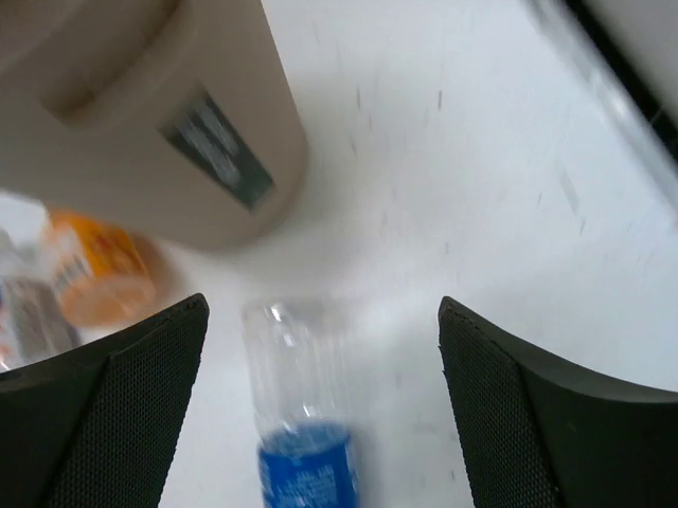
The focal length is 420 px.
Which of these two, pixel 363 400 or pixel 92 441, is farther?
pixel 363 400

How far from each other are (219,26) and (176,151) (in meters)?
0.061

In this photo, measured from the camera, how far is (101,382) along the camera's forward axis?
0.083 meters

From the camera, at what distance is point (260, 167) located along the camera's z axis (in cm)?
27.6

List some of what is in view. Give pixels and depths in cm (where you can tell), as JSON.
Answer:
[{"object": "orange bottle", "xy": [101, 265], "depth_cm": 28.7}, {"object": "blue-labelled bottle", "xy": [302, 423]}, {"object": "bin", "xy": [138, 127], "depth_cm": 17.5}]

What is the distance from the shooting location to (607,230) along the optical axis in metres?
0.304

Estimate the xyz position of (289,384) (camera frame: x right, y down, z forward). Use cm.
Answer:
(-3.8, 9.5, 31.8)

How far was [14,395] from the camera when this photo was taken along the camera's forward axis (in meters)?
0.061

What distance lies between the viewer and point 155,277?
1.152ft

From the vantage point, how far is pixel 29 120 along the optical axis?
0.468ft

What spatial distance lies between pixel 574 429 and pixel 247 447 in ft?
0.973

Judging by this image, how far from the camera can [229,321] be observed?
13.18 inches

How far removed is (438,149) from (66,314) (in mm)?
305

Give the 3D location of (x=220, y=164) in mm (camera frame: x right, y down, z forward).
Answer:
(-68, -55, 239)

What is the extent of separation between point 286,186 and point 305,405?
16.9cm

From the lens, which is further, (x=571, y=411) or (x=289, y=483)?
(x=289, y=483)

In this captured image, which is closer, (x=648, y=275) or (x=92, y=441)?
(x=92, y=441)

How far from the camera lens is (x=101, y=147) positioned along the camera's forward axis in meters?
0.172
